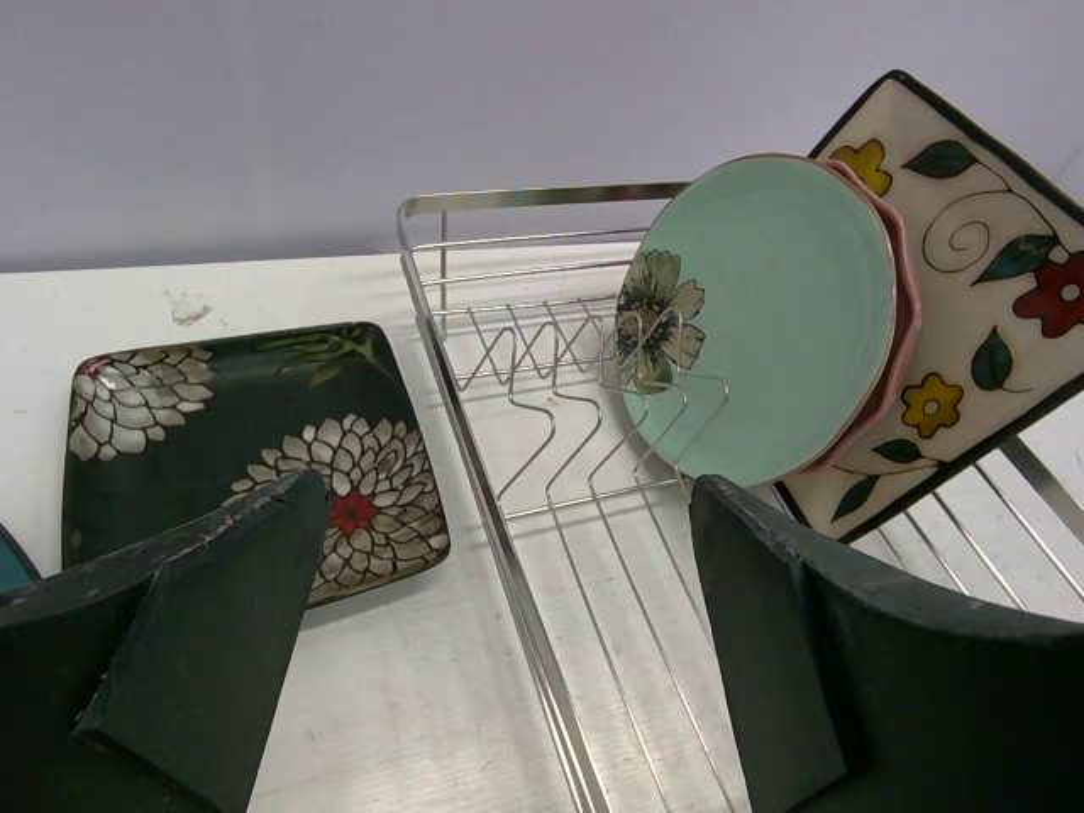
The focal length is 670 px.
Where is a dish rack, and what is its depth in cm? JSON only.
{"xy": [581, 508], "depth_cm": 43.2}
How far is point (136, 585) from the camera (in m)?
0.082
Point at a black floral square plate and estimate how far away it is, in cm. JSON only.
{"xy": [182, 427], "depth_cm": 40.4}
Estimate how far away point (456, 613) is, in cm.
37.5
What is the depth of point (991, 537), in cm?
47.4
